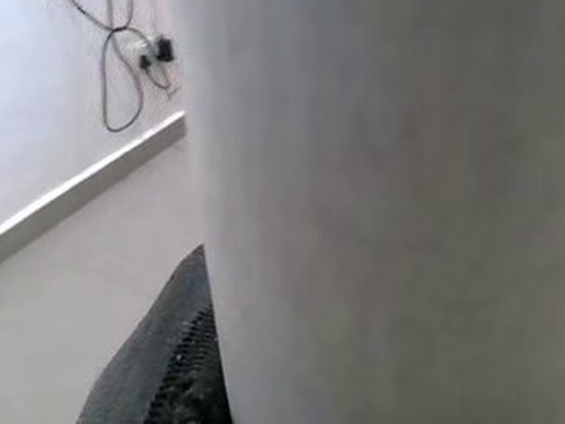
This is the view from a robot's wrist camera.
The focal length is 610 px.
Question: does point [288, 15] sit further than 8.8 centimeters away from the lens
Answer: no

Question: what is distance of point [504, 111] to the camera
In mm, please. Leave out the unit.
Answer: 43

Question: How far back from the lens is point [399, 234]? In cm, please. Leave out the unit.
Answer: 4.9

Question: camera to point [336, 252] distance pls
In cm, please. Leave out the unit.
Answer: 5.2

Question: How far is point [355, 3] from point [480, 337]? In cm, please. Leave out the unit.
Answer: 3.1

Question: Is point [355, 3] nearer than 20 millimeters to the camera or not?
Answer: no

